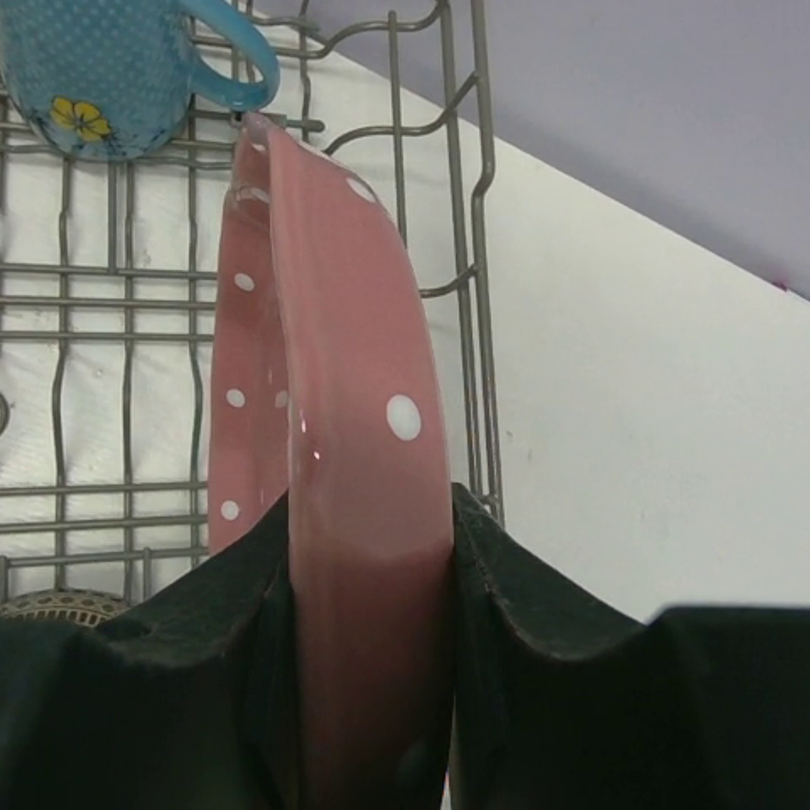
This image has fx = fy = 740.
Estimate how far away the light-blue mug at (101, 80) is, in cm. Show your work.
Physical size ≈ 11.7 cm
Endpoints: (2, 80), (279, 80)
Size in the image = 279 - 2 = 277 px
Depth = focal length × physical size / size in the image = 740 × 11.7 / 277 = 31.3 cm
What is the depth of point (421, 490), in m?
0.10
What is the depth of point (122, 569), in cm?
32.8
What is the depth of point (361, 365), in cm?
10.3
